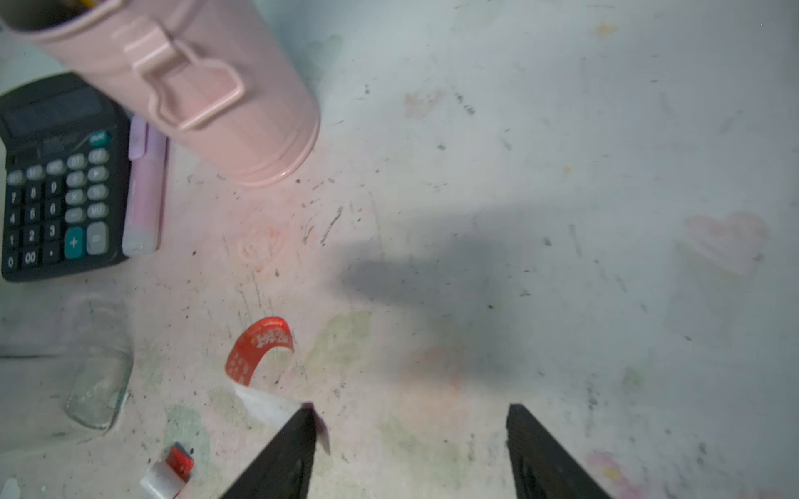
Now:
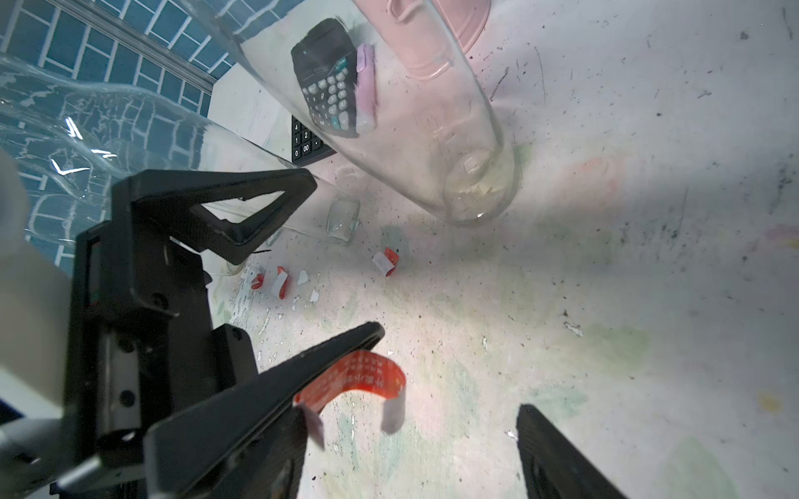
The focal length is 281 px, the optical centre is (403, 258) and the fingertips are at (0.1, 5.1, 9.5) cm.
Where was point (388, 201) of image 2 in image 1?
[178, 364]
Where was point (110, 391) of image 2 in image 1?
out of view
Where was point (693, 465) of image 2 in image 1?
out of view
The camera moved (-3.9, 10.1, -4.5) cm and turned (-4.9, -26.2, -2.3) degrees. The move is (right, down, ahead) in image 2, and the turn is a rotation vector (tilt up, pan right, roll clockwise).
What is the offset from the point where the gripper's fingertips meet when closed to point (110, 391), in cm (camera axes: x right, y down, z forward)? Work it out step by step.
Same point in image 1: out of view, so can't triangulate
Depth ≈ 9.1 cm
Right of the camera ≈ -9.5 cm
Down from the camera ≈ 4.0 cm
From the fingertips = (right, down, depth) − fingertips = (-9.5, 4.0, 9.1) − (0.1, 5.1, 9.5) = (-9.6, -1.1, -0.4) cm
Would closing now pinch that exact spot? no
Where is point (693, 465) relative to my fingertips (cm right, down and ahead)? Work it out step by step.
Same point in image 1: out of view, so can't triangulate
Depth ≈ 14.0 cm
Right of the camera ≈ 14.6 cm
Down from the camera ≈ 9.7 cm
From the fingertips = (right, down, depth) − fingertips = (14.6, 9.7, 14.0) − (0.1, 5.1, 9.5) = (14.5, 4.6, 4.5) cm
Would closing now pinch that exact spot? no
